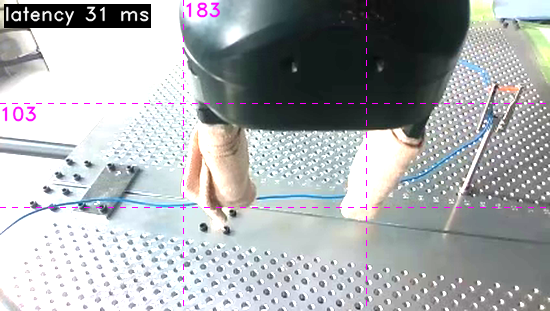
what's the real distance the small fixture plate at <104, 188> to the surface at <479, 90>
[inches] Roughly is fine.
about 26 inches
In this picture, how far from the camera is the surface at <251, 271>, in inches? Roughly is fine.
about 18 inches
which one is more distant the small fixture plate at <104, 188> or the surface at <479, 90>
the surface at <479, 90>
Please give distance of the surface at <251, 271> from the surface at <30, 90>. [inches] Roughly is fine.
about 82 inches
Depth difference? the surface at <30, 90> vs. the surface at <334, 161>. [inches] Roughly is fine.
about 57 inches
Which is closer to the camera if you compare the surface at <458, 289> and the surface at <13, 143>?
the surface at <458, 289>
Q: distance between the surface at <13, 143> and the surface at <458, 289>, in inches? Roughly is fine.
about 29 inches
